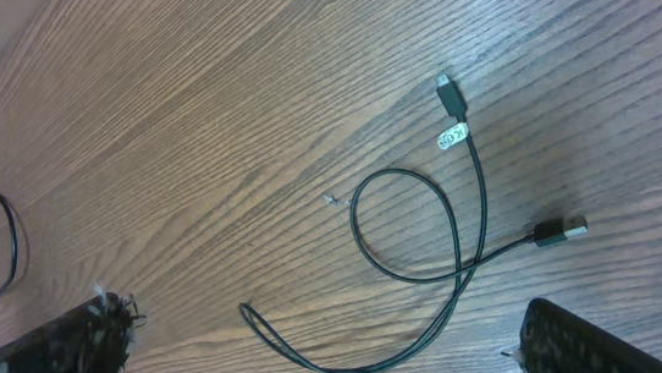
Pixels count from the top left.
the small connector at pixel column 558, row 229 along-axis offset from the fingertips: 13.9 centimetres
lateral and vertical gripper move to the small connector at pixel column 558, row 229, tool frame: right 14.2 centimetres, down 6.5 centimetres
